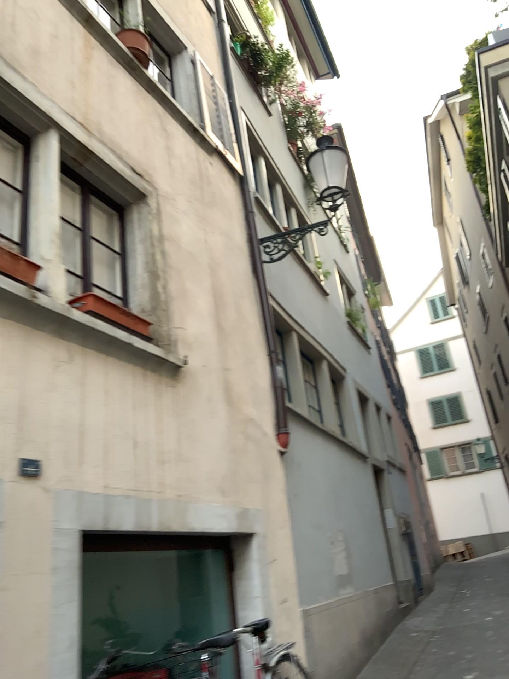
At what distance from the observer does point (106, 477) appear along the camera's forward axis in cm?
305

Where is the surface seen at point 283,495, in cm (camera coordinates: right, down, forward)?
(24, 135, 486)

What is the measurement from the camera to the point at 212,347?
4492mm

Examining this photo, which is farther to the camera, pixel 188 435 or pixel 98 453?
pixel 188 435

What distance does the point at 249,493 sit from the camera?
438 cm

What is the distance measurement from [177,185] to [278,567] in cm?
324

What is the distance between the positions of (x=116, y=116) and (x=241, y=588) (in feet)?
11.8

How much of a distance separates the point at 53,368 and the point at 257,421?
7.47ft

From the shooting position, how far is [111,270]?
13.2 ft

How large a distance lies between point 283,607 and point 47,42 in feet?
14.0

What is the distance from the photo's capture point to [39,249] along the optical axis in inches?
126

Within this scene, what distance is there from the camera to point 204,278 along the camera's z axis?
15.7 ft

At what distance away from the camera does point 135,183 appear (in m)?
4.22

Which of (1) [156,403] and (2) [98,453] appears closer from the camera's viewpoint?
(2) [98,453]

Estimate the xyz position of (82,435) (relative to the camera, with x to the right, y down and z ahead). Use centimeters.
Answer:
(-90, 51, 296)

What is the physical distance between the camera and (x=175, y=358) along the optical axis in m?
3.87

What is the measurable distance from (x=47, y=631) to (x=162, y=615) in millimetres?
1884

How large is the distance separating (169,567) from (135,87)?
3.85m

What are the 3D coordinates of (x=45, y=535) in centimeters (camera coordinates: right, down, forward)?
(-95, 89, 256)

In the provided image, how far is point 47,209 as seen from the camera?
331 cm
